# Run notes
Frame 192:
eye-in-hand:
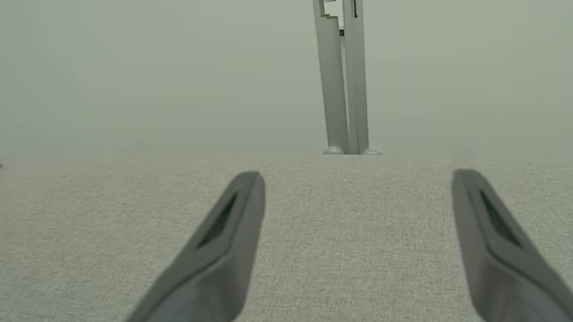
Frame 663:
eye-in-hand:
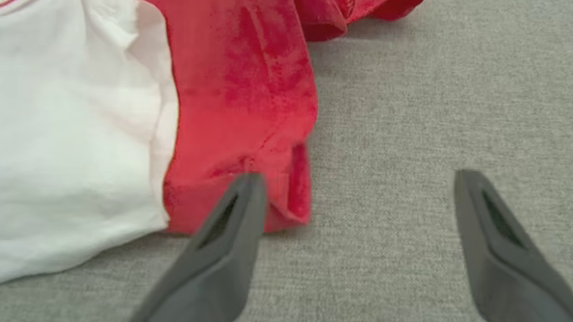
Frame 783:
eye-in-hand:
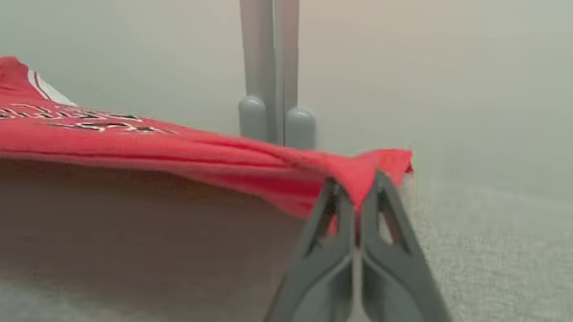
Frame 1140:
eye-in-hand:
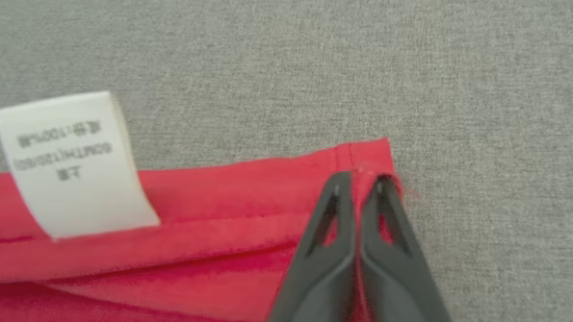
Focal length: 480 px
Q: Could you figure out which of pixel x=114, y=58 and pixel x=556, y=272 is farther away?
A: pixel x=114, y=58
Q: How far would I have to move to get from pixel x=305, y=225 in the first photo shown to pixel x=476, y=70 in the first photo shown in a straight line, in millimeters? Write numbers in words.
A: four hundred seventy-eight millimetres
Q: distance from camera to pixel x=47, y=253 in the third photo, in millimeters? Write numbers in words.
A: two hundred forty-five millimetres
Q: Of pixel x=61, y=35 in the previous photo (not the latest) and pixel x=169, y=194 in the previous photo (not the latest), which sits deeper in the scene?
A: pixel x=61, y=35 in the previous photo (not the latest)
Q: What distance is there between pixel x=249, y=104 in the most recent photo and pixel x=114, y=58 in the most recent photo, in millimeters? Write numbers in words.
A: eighty-one millimetres
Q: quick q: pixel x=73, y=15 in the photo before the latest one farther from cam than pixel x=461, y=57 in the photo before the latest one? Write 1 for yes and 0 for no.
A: 1
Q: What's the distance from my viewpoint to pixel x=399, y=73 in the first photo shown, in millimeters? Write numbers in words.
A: seven hundred fifty-nine millimetres
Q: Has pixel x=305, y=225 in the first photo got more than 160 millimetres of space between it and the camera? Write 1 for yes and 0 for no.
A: 1
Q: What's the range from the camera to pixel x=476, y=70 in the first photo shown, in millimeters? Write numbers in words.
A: seven hundred twenty-one millimetres
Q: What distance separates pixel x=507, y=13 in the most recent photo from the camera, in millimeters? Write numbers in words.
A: one hundred ninety-nine millimetres
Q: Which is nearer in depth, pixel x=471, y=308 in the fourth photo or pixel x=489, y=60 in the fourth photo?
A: pixel x=471, y=308 in the fourth photo
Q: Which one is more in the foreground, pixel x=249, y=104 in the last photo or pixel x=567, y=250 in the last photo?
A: pixel x=567, y=250 in the last photo
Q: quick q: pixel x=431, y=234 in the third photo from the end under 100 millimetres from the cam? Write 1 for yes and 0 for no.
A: 0
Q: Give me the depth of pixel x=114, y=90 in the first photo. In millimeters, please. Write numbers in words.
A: nine hundred forty millimetres
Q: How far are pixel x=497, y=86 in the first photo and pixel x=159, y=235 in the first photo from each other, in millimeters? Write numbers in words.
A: five hundred sixty-seven millimetres
